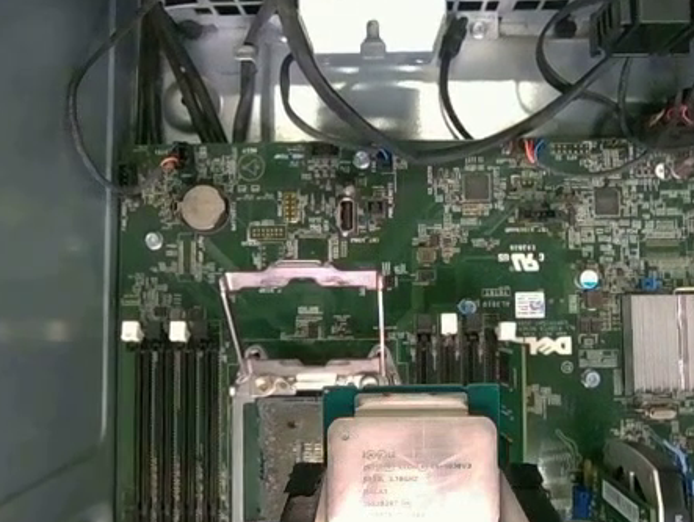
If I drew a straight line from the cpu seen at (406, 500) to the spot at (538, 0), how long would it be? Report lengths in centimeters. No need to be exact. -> about 23 centimeters
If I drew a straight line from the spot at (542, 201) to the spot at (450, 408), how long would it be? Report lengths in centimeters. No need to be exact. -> about 14 centimeters
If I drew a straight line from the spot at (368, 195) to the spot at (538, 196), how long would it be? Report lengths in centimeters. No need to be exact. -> about 8 centimeters
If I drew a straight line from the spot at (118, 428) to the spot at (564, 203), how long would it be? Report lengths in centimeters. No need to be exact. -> about 22 centimeters
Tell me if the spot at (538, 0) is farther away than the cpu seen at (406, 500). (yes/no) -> yes
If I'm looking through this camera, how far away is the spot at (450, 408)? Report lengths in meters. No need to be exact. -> about 0.16 meters
